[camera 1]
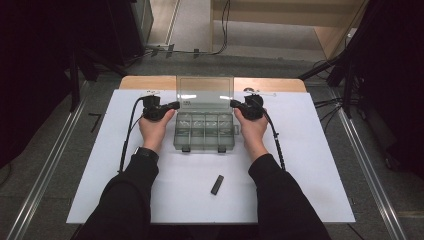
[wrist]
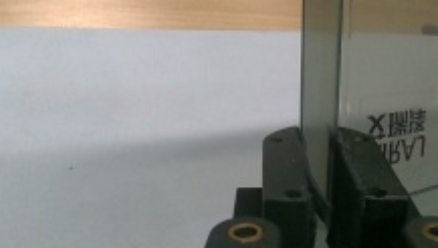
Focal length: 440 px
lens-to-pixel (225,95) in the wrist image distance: 19.1 centimeters.
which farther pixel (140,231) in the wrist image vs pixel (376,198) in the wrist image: Pixel (140,231) in the wrist image.
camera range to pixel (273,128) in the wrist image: 18.7 centimeters.
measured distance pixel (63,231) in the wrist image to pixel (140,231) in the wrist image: 2.1 centimeters.
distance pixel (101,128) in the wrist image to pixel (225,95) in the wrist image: 5.6 centimeters.
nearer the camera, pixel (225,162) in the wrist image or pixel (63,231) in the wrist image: Pixel (63,231) in the wrist image.
